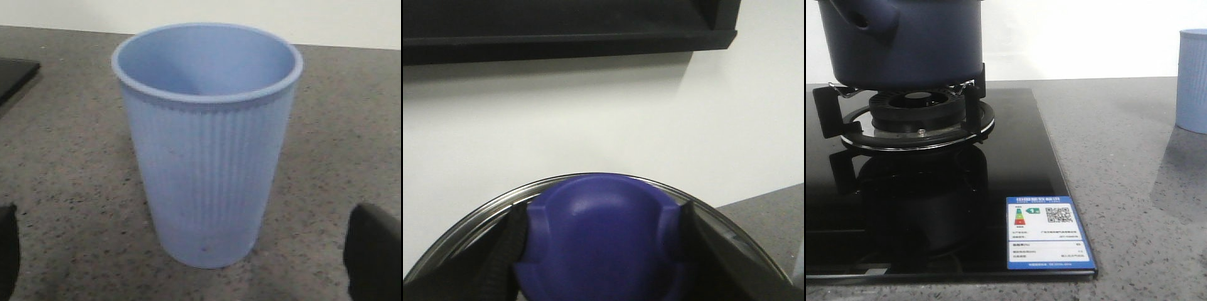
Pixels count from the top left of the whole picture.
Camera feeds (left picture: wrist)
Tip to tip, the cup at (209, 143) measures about 11.5 cm.
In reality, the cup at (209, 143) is 6.7 cm wide.
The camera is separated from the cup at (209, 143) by 17.1 cm.
